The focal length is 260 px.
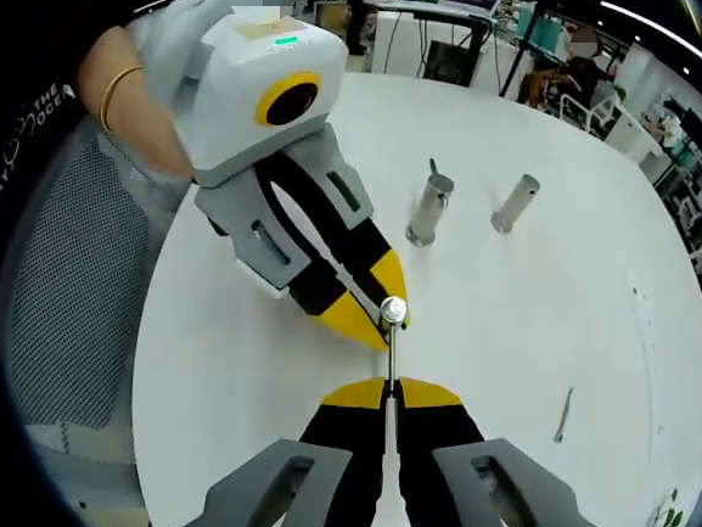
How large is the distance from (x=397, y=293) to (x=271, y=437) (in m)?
0.129

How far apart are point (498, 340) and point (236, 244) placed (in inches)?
7.53

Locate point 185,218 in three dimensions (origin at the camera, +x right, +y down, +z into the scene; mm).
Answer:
(-176, -46, 228)

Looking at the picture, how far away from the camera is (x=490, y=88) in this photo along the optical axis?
1388mm

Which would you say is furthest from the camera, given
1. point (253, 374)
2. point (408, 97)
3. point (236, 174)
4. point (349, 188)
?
point (408, 97)

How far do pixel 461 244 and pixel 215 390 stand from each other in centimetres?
23.6

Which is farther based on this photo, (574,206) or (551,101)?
(551,101)

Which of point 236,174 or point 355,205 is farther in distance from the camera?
point 355,205

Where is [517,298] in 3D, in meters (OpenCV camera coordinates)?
(0.144, 0.031, 0.189)

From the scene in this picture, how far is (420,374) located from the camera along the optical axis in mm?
162

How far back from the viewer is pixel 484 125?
0.333 meters

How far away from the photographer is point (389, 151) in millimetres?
278

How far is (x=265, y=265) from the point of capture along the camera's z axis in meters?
0.114

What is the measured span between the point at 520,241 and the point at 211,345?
0.294 meters

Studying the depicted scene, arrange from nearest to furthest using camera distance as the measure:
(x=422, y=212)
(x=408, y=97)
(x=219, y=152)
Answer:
(x=219, y=152) < (x=422, y=212) < (x=408, y=97)

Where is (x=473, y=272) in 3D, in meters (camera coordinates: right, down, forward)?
(0.104, 0.007, 0.202)

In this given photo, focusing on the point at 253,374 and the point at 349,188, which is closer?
the point at 349,188

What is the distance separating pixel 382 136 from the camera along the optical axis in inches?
11.57

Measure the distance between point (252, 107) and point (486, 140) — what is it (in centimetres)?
35.6

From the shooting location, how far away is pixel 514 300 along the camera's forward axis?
0.189 m

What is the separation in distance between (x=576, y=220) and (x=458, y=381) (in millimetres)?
275

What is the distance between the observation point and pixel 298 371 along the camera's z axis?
0.164 m

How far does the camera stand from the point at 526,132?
1.126ft
